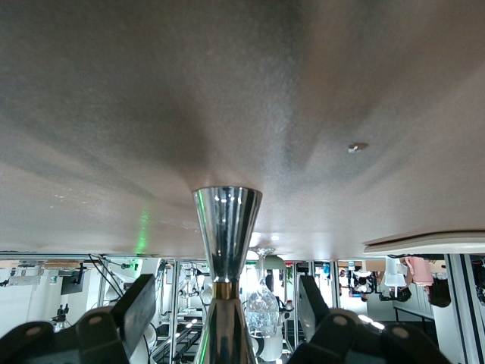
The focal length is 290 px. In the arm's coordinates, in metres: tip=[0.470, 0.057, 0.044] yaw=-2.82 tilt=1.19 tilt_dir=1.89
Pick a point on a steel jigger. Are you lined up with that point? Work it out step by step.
Steel jigger: at (226, 224)
Going straight down, the gripper lands at: (226, 198)
Gap right in the image ≈ 0.002 m
Gap up in the image ≈ 0.018 m (measured in the arm's xy plane; from this camera angle, the point appears below the landing spot)
Image right, in the arm's axes = (cos(yaw), sin(yaw)) = (cos(-2.82), sin(-2.82)) = (-0.949, -0.316)
Image up, in the arm's axes = (-sin(yaw), cos(yaw)) = (0.316, -0.949)
Move = gap right × image right + gap up × image up = 0.002 × (-0.949, -0.316) + 0.018 × (0.316, -0.949) = (0.004, -0.018) m
Target = tip + move = (0.470, 0.057) + (0.004, -0.018) = (0.474, 0.039) m
Length of the move = √(0.004² + (-0.018)²) = 0.018 m
Lined up (within 0.02 m)? 0.018 < 0.02, so yes
